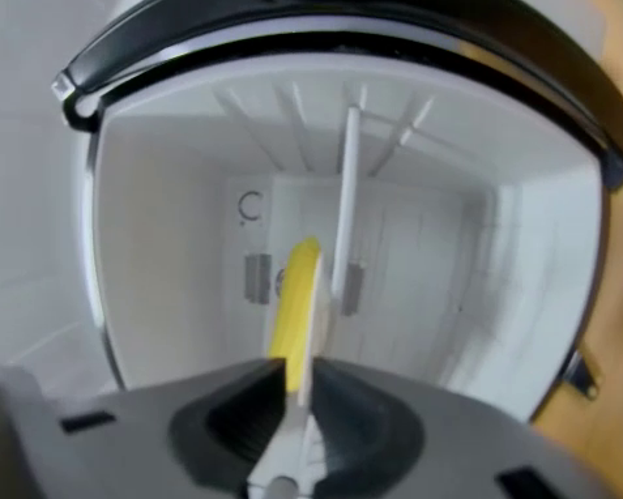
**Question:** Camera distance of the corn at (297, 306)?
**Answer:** roughly 16.0 centimetres

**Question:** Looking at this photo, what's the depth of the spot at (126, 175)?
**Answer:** roughly 12.3 centimetres

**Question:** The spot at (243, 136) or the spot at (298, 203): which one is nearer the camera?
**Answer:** the spot at (243, 136)

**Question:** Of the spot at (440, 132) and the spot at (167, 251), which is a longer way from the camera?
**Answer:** the spot at (167, 251)

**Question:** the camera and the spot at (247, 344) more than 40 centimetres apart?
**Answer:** no

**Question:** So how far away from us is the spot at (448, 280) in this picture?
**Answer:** roughly 27.5 centimetres

